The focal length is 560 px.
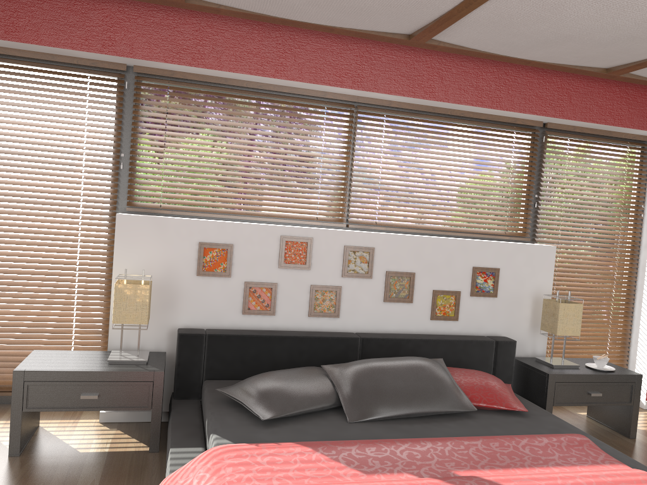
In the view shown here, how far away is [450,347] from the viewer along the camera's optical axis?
3.54 meters

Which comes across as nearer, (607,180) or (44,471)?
(44,471)

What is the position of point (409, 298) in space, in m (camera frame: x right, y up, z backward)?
(0.56, -0.36, -3.64)

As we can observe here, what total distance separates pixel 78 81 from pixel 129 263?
1.15 m

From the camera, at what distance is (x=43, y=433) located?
3.00 metres

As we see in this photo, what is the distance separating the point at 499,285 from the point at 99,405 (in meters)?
2.58

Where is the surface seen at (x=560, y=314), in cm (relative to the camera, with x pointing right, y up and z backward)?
(152, -46, -360)

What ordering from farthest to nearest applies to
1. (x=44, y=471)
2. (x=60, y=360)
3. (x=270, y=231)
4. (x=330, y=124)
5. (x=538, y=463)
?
(x=330, y=124)
(x=270, y=231)
(x=60, y=360)
(x=44, y=471)
(x=538, y=463)

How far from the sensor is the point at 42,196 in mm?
3330

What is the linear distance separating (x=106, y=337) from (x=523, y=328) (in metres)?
2.76

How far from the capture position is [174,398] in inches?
124

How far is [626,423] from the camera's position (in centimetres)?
366

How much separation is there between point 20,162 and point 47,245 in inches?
20.4

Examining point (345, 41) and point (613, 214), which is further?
point (613, 214)

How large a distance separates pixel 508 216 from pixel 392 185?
953 millimetres

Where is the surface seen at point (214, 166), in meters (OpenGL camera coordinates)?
(-0.69, 0.48, -3.57)

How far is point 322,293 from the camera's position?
3.50 m

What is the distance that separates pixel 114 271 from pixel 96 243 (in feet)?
1.07

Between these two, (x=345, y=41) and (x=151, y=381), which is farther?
(x=345, y=41)

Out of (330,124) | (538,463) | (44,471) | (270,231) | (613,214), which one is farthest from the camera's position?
(613,214)

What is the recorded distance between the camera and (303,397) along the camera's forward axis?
8.89 ft

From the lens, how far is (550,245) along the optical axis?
3.89 m

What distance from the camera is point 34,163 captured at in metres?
3.36
